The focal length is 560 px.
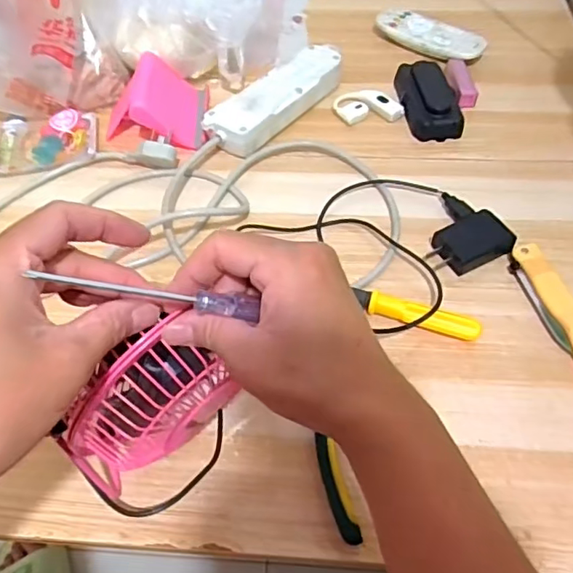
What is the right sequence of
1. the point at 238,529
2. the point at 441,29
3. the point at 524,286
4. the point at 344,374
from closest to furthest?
the point at 344,374, the point at 238,529, the point at 524,286, the point at 441,29

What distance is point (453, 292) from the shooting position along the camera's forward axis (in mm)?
445

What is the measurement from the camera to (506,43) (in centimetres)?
66.8

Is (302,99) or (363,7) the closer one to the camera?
(302,99)

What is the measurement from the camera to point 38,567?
29.09 inches

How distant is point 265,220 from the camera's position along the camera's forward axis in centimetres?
49.6

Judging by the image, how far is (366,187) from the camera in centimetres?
51.4

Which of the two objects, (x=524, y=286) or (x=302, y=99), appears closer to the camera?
(x=524, y=286)

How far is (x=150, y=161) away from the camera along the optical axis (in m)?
0.522

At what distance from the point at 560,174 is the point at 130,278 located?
430 millimetres

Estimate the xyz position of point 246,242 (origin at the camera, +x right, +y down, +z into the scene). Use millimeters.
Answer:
(-17, -19, 242)

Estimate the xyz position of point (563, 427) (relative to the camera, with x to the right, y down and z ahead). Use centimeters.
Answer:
(18.7, 9.5, 37.7)

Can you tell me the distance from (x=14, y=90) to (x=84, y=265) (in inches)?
15.45

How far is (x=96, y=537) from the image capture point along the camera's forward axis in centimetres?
34.4

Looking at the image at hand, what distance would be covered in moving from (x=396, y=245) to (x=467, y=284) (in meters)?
0.065

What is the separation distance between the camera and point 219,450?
0.372 metres

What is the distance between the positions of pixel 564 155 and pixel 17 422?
526mm

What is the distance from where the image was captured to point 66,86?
0.564m

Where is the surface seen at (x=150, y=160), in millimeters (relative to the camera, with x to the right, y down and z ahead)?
(-126, -117, 518)

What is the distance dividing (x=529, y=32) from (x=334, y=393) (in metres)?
0.638

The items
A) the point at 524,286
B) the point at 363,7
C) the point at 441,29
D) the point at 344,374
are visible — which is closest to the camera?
the point at 344,374

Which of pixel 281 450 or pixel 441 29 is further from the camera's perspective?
pixel 441 29

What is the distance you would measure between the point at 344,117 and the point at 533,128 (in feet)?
0.619
